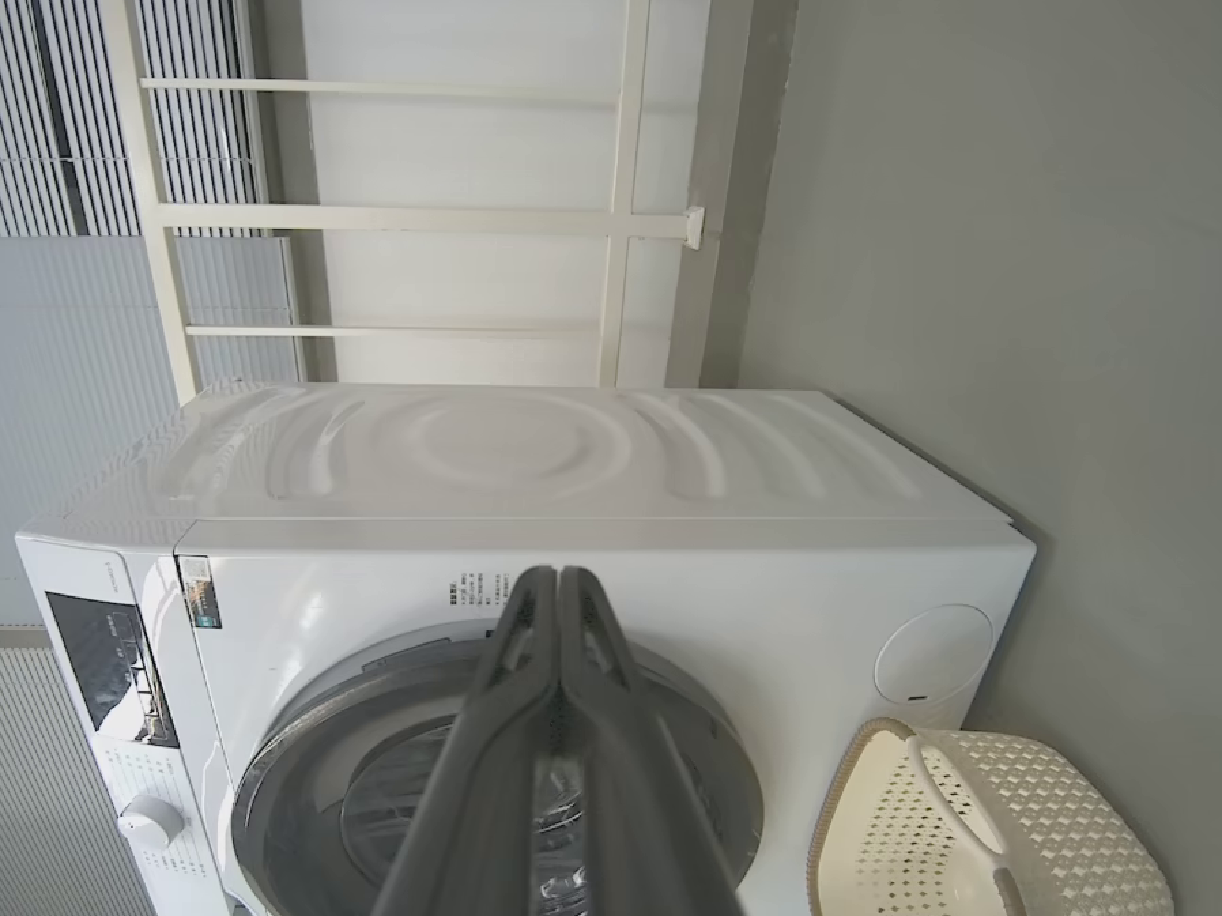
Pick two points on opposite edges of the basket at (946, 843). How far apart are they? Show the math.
Real size: about 25.8 cm
Edges: (813, 843), (1139, 843)
Size in pixels = 1139 - 813 = 326 px
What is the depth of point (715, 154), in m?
1.09
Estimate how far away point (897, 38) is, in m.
0.71
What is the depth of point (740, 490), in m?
0.57
